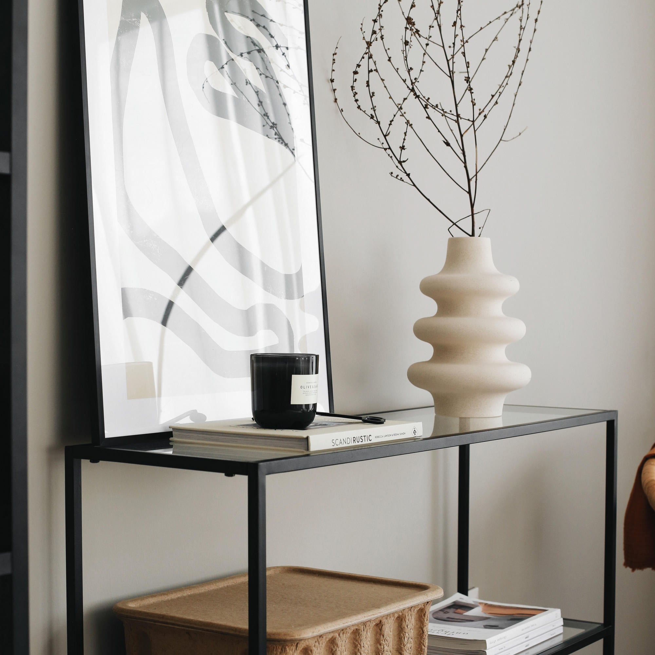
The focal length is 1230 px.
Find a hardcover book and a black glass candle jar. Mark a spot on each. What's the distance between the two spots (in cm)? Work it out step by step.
Hardcover book: pixel (296, 438), depth ≈ 136.6 cm
Black glass candle jar: pixel (283, 389), depth ≈ 142.3 cm
Gap in the image plane ≈ 5.4 cm
Depth gap = 142.3 - 136.6 = 5.7 cm
Straight-line distance = √(gap in the image plane² + depth gap²) = √(5.4² + 5.7²) = 7.9 cm
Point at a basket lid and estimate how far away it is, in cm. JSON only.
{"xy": [284, 603], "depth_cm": 151.6}
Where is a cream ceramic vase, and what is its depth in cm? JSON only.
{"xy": [469, 334], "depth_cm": 169.0}
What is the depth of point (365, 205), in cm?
186.3
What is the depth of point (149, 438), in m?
1.475
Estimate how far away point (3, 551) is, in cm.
115.5
